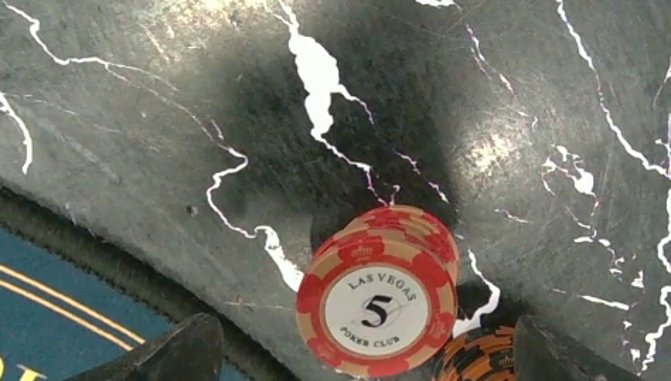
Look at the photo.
[request] depth from camera for the spot at pixel (575, 157)
Give it in centimetres. A rough figure will do. Digits only.
[reply] 18
[request] What is the Euclidean distance between the spot at pixel (118, 293) and the spot at pixel (646, 310) in centimetres? A rough figure will do. Digits only.
[reply] 17
[request] The spot at pixel (646, 310): how much farther than the spot at pixel (280, 16) in centimetres? A rough figure will do. Digits only.
[reply] 3
[request] Tell me how far into the scene the spot at pixel (511, 228) sits, measured from the camera. Give it in centimetres. A rough figure will do. Digits only.
[reply] 19
[request] How much distance separates the camera from the spot at pixel (23, 26) in centimetres? A rough figure will do. Digits only.
[reply] 17
